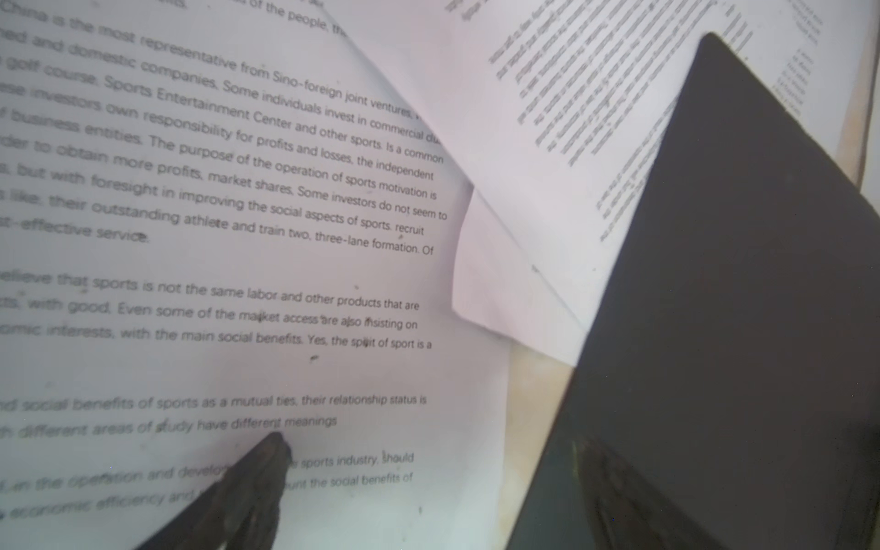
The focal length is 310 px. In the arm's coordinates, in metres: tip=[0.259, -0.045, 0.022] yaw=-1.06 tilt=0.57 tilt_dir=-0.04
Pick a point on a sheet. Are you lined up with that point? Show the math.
Sheet: pixel (227, 253)
Going straight down, the gripper lands at: (411, 429)
Offset right in the image ≈ -0.056 m
Offset up in the image ≈ 0.057 m
Image right, in the arm's axes = (cos(yaw), sin(yaw)) = (cos(-1.06), sin(-1.06)) = (0.489, -0.872)
Image up, in the arm's axes = (-sin(yaw), cos(yaw)) = (0.872, 0.489)
Move = offset right * image right + offset up * image up = -0.056 * (0.489, -0.872) + 0.057 * (0.872, 0.489) = (0.022, 0.077) m
Target = tip + move = (0.259, -0.045) + (0.022, 0.077) = (0.281, 0.032) m
Length of the move = sqrt(0.022^2 + 0.077^2) = 0.080 m
Lined up (within 0.02 m)? 0.080 >= 0.02, so no
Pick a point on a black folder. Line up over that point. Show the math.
Black folder: pixel (725, 384)
Going straight down, the gripper lands at: (411, 429)
Offset right in the image ≈ 0.163 m
Offset up in the image ≈ -0.001 m
Image right, in the arm's axes = (cos(yaw), sin(yaw)) = (cos(-1.06), sin(-1.06)) = (0.489, -0.872)
Image up, in the arm's axes = (-sin(yaw), cos(yaw)) = (0.872, 0.489)
Move = offset right * image right + offset up * image up = 0.163 * (0.489, -0.872) + (-0.001) * (0.872, 0.489) = (0.079, -0.143) m
Target = tip + move = (0.259, -0.045) + (0.079, -0.143) = (0.338, -0.188) m
Length of the move = sqrt(0.079^2 + (-0.143)^2) = 0.163 m
Lined up before moving (within 0.02 m)? 0.163 >= 0.02, so no
